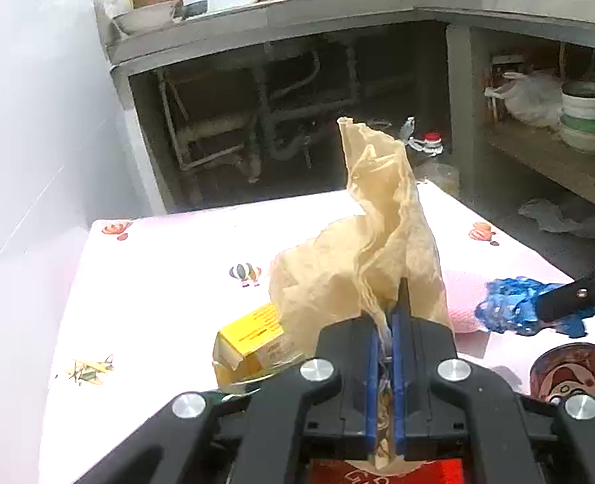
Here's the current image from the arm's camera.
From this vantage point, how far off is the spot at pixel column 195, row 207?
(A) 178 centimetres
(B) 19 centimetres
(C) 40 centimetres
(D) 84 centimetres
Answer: (A)
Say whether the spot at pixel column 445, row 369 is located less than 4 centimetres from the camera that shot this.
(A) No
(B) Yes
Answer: (A)
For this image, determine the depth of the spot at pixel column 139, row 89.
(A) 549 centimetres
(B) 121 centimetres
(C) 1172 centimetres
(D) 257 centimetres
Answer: (B)
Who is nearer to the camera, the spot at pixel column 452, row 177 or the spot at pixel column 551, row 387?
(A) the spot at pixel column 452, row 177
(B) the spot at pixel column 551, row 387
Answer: (B)
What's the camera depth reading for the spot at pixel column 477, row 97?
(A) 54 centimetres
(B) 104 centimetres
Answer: (B)
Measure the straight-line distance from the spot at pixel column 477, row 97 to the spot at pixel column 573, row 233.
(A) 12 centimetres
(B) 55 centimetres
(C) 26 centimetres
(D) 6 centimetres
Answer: (B)
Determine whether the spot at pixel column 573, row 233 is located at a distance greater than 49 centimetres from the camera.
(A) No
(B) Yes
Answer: (B)
